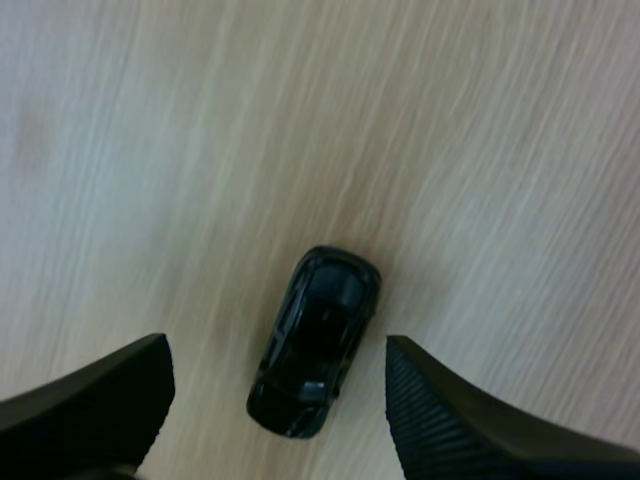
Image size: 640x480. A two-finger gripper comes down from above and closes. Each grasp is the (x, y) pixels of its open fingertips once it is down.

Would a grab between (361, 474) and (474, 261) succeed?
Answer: No

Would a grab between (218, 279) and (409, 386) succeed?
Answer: Yes

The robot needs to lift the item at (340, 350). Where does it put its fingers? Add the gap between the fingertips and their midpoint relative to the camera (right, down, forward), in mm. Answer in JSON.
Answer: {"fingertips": [[242, 314], [382, 366]], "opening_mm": 52, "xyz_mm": [-3, 34, 134]}

